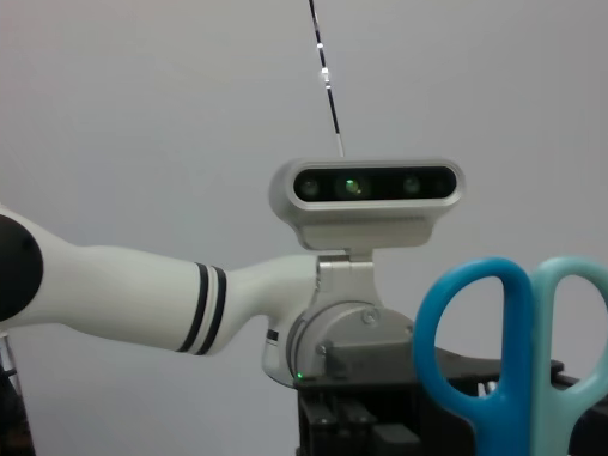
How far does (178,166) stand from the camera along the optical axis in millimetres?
772

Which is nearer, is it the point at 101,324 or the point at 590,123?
the point at 101,324

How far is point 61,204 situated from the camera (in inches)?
30.54

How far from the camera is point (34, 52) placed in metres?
0.772

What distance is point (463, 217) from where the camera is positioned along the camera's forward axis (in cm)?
77.3

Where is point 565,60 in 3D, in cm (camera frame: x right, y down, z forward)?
(27.3, -17.5, 76.2)

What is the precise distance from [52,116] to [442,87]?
411 mm

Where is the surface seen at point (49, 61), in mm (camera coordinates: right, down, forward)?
(-265, -174, 772)

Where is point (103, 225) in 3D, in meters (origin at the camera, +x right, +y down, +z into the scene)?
(-0.213, -0.002, 0.776)

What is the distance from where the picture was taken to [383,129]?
772mm

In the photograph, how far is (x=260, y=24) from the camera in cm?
76.6

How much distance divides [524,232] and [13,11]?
584mm

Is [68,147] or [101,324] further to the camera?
[68,147]

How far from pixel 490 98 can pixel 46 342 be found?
0.543 meters

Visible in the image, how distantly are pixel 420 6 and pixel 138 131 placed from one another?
32.4 centimetres

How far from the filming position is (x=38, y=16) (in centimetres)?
77.1

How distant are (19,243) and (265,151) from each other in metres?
0.386

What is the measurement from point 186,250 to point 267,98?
18.3 cm

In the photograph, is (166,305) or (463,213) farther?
(463,213)

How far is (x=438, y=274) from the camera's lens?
77.7cm

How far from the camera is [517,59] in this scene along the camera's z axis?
0.764 m
